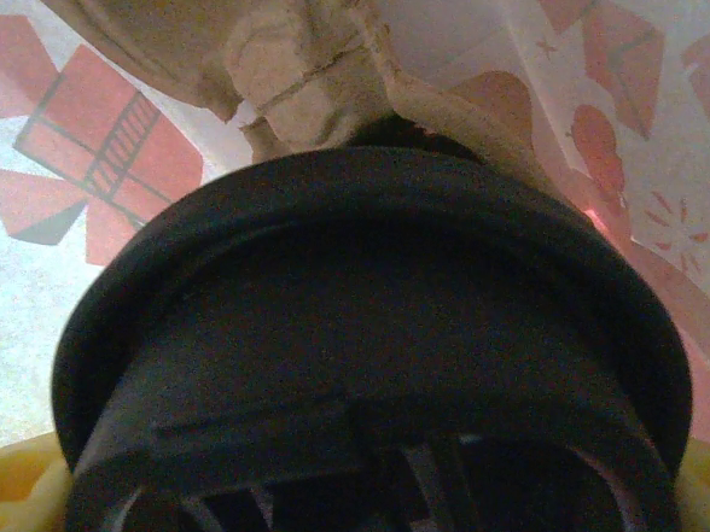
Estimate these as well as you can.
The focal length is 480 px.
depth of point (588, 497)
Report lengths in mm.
61

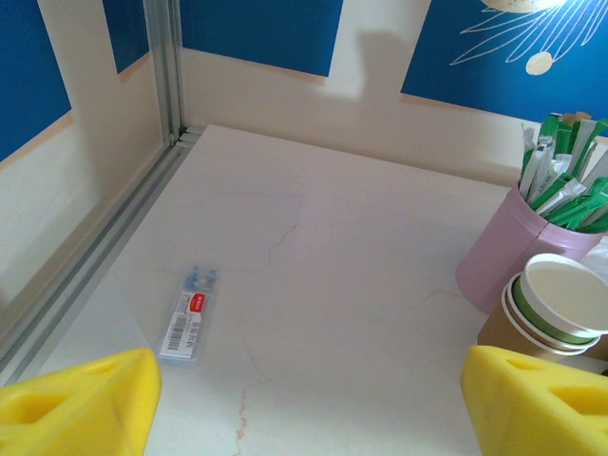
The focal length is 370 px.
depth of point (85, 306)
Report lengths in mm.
404

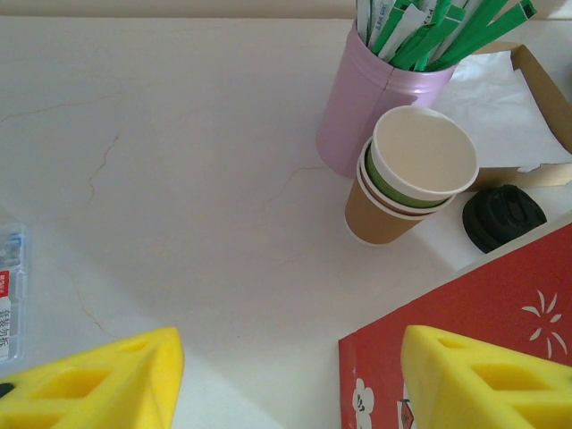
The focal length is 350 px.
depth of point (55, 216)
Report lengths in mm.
349

